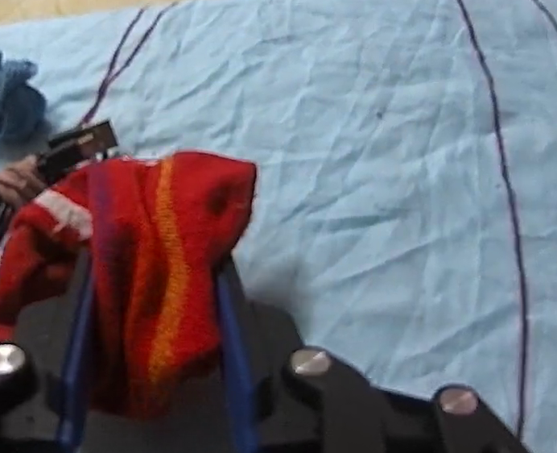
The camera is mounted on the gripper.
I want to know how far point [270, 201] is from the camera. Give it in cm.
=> 16.5 centimetres
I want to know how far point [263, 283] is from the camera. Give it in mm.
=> 150 millimetres
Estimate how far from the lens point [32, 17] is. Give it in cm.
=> 161.0 centimetres
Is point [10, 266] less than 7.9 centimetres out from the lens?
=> no
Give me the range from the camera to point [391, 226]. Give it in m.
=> 0.157 metres
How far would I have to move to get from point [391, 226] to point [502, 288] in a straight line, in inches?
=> 1.6 inches
